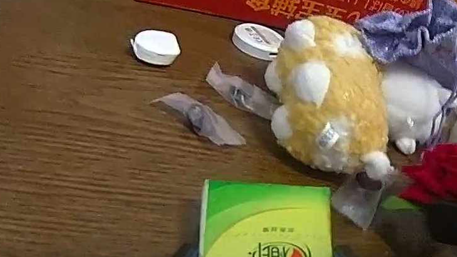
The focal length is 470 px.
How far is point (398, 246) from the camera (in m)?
0.224
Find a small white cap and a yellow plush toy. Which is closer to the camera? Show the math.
Small white cap: at (158, 48), depth ≈ 27.2 cm
Yellow plush toy: at (328, 121), depth ≈ 21.7 cm
Comparison: 21.7 < 27.2
Closer to the camera: yellow plush toy
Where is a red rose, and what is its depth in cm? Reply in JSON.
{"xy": [454, 172], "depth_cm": 20.5}
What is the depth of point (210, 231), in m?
0.152
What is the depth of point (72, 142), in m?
0.203
